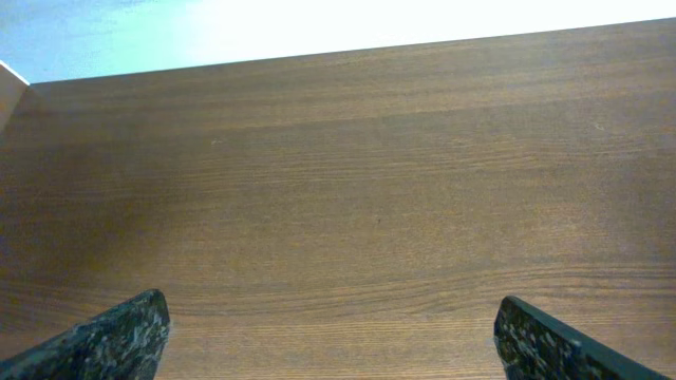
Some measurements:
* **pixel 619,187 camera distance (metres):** 0.416
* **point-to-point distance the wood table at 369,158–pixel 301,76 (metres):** 0.198
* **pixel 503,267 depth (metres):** 0.385
